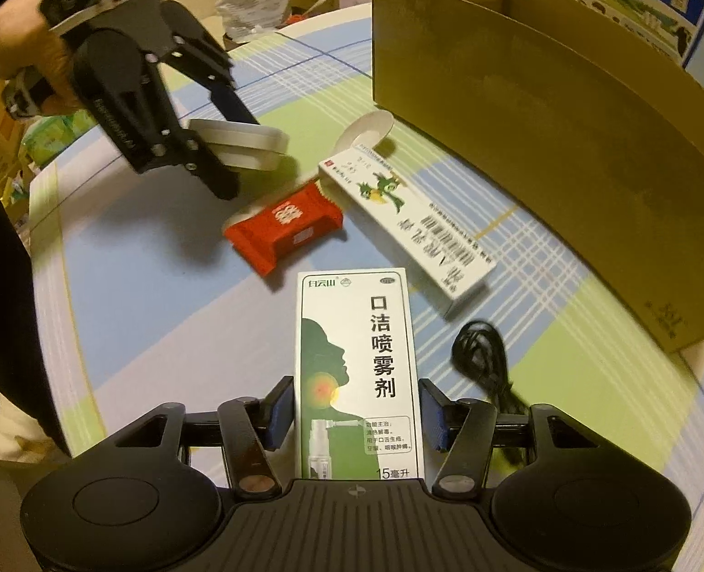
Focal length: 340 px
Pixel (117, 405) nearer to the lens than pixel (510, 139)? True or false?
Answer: True.
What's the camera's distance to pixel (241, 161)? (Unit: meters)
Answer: 0.194
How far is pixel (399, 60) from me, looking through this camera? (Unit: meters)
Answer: 0.222
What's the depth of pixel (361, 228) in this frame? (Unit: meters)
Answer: 0.217
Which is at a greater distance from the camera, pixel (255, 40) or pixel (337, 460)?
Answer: pixel (255, 40)
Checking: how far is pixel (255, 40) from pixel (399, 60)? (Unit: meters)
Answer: 0.287
